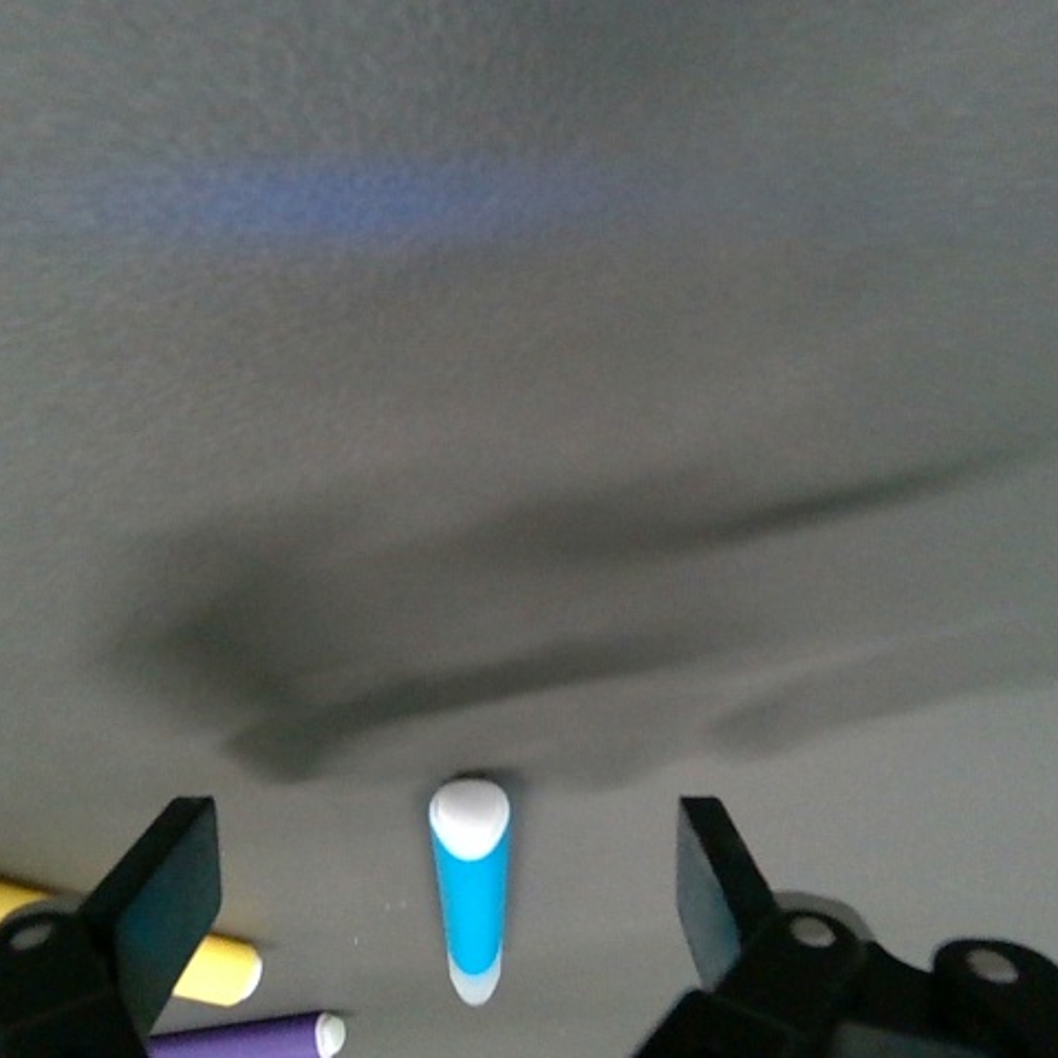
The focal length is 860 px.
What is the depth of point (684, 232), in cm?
7.6
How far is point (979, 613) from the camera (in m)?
0.127
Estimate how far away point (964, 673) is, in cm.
14.1
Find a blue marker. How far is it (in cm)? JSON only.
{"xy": [470, 891], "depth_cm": 17.9}
